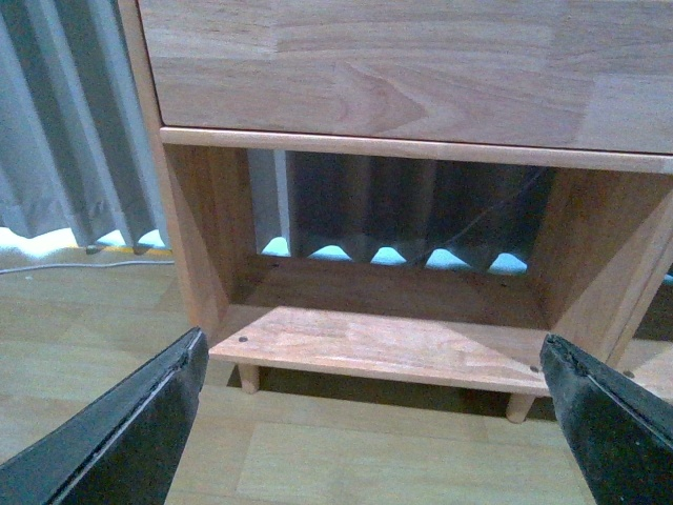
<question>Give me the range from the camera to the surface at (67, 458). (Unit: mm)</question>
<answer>62</answer>
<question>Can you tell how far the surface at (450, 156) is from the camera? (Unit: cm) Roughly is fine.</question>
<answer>40</answer>
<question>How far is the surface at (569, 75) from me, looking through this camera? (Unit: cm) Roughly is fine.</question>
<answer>35</answer>
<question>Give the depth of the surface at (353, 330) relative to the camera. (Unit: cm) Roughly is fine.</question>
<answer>66</answer>
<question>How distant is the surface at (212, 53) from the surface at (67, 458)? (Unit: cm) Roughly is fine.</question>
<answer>38</answer>
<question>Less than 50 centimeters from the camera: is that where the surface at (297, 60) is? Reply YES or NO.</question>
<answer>YES.</answer>
